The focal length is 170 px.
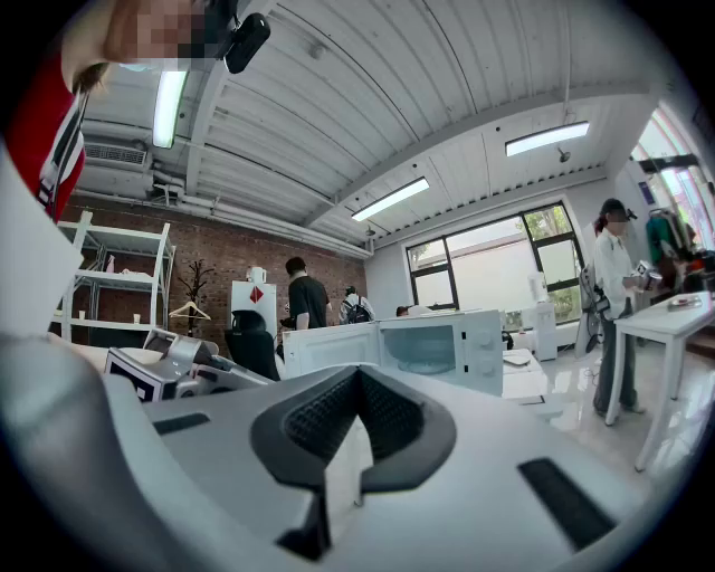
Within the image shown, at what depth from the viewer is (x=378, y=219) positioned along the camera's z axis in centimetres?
302.8

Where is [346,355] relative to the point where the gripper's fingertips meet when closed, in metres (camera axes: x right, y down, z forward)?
(-0.029, 0.171, 0.389)

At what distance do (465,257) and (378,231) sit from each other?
182.1 cm

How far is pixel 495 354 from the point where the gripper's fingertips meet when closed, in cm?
42.3

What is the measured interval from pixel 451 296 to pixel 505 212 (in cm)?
181.8

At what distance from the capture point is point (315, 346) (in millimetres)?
431

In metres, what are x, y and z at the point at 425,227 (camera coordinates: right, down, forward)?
(1.316, -1.110, 3.120)

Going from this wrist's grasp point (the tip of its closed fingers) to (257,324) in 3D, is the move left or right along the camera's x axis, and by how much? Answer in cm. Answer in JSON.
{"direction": "left", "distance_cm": 65.5}

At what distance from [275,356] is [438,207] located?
10.478ft

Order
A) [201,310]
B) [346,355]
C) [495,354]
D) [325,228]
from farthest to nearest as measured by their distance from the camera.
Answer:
[325,228]
[201,310]
[346,355]
[495,354]

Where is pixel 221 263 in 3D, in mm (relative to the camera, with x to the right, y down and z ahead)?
(-1777, -264, 1836)

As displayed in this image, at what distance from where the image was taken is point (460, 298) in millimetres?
2850

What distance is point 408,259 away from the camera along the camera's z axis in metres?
3.559

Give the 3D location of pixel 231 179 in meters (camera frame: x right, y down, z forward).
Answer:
(-1.559, -1.283, 1.592)

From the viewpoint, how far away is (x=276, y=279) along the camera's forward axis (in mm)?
2434

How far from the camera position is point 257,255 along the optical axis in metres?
2.259

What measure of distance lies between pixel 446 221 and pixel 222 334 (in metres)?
3.911

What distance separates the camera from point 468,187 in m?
2.127

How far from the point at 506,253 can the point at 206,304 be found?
4.506 m

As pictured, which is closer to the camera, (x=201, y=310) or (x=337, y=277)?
(x=201, y=310)

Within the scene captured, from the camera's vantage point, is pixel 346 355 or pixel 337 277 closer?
pixel 346 355

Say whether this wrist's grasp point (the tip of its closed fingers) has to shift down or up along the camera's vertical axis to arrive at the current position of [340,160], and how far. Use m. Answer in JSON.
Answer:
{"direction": "up", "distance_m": 1.467}

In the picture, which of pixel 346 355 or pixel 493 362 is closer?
pixel 493 362

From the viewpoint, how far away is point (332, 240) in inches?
121.81

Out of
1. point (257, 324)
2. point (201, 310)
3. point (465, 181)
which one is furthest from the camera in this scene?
point (465, 181)

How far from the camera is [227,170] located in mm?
1447

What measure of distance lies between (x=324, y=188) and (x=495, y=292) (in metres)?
3.216
